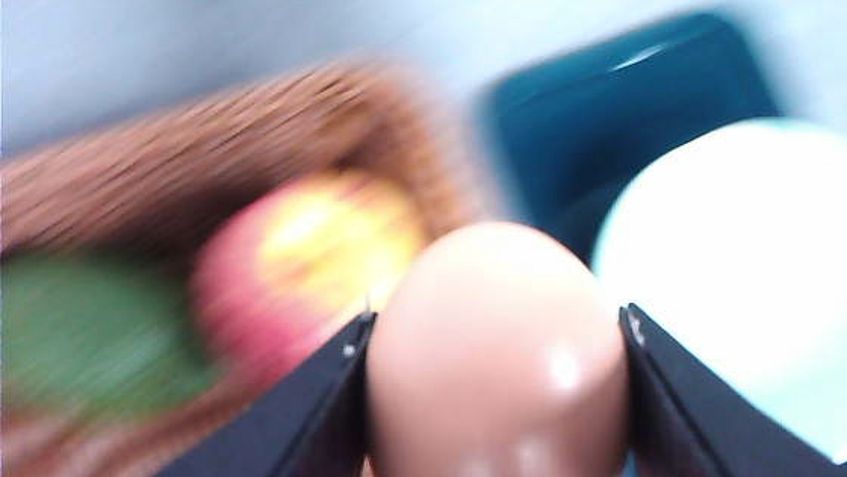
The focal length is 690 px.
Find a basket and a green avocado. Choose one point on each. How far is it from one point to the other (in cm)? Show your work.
Basket: at (145, 187), depth ≈ 25.3 cm
Green avocado: at (102, 342), depth ≈ 22.2 cm
Offset in the image plane ≈ 4.9 cm
Depth offset = 25.3 - 22.2 = 3.1 cm
Distance = sqrt(offset in the image plane^2 + depth offset^2) = sqrt(4.9^2 + 3.1^2) = 5.8 cm
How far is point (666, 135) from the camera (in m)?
0.353
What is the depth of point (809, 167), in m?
0.305
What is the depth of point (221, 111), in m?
0.246
